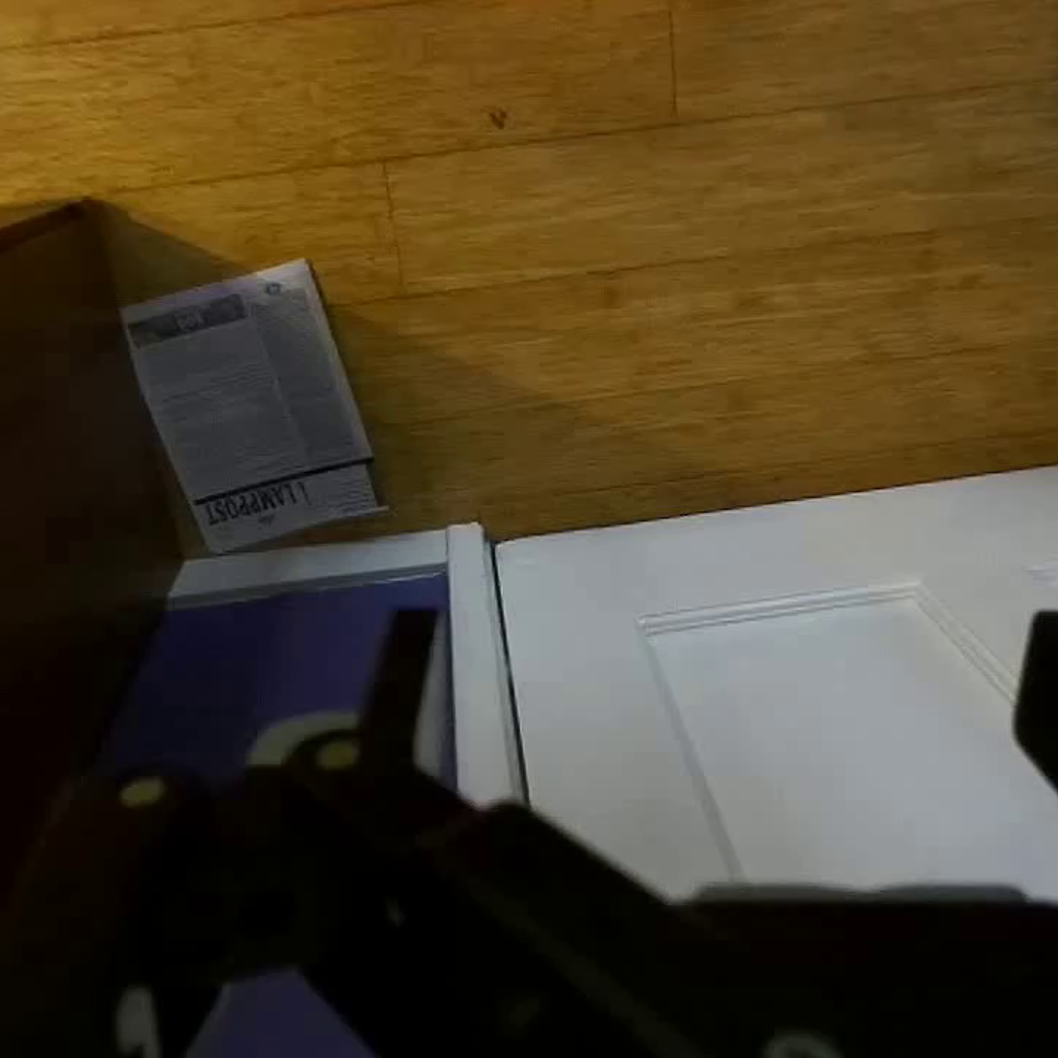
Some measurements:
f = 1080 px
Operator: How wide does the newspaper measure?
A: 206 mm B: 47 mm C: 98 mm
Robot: A
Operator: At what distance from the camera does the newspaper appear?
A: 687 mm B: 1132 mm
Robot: B
